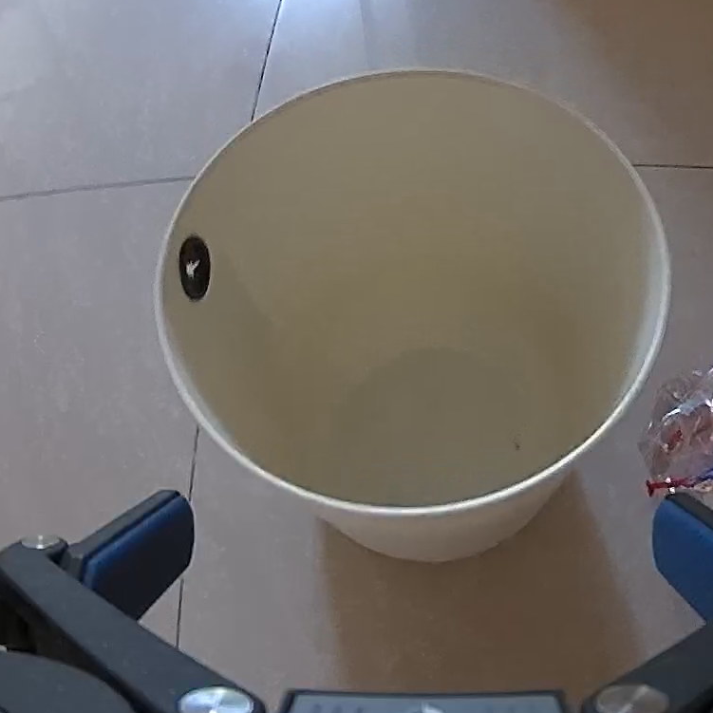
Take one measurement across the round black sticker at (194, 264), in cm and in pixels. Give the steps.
Physical size ≈ 3.5 cm
Edge pixels: (194, 234), (194, 301)
Apparent size = 301 - 234 = 67 px
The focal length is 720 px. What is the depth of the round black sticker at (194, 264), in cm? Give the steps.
Distance from the camera = focal length · physical size / apparent size = 720 · 3.5 / 67 = 37.6 cm
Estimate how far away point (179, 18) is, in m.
0.831
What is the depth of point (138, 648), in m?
0.070
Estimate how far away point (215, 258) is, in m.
0.378
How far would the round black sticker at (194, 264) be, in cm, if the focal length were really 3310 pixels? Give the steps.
Distance from the camera = focal length · physical size / apparent size = 3310 · 3.5 / 67 = 172.9 cm
